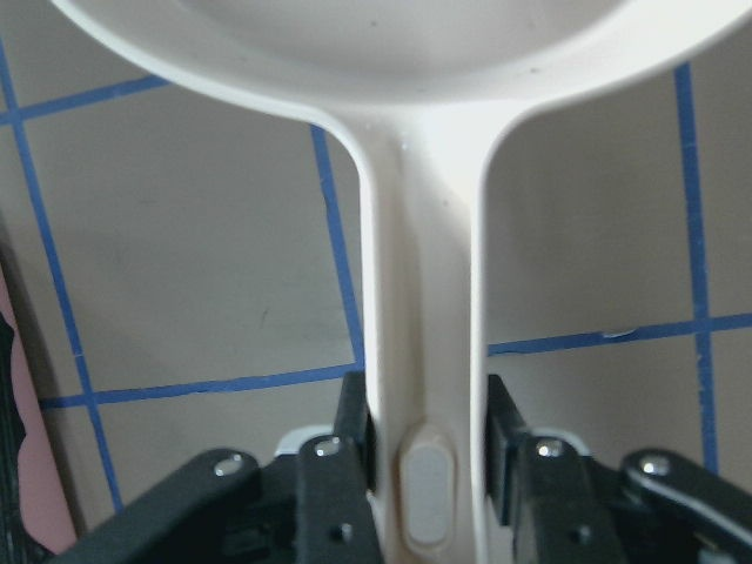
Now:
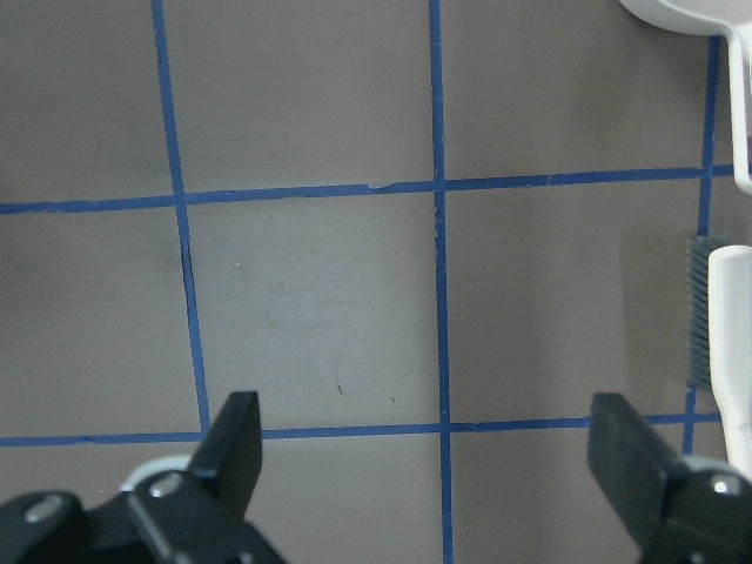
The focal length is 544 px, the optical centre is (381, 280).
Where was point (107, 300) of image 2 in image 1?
hidden
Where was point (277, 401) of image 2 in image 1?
out of view
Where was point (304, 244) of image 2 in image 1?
hidden
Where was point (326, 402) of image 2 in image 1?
out of view
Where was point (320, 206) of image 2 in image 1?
[539, 363]
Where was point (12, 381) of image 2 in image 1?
out of view
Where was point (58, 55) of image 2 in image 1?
[210, 216]
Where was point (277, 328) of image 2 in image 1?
hidden
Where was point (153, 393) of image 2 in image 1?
out of view
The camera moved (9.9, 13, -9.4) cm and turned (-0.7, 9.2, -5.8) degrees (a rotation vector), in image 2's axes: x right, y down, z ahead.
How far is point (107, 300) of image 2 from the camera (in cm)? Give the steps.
Same point in image 1: hidden, so can't triangulate
Estimated depth: about 51.3 cm
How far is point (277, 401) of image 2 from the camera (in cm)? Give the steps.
Same point in image 1: out of view, so can't triangulate
Estimated depth: about 52.3 cm
